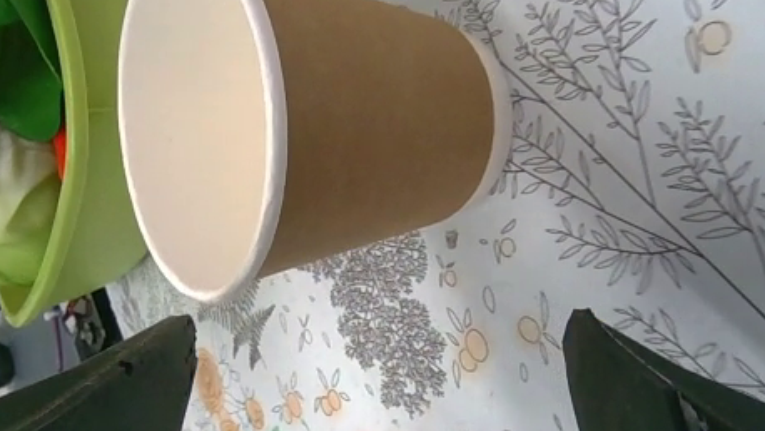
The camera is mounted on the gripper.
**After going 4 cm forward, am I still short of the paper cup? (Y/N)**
N.

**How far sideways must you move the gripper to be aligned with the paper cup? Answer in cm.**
Probably 1.5 cm left.

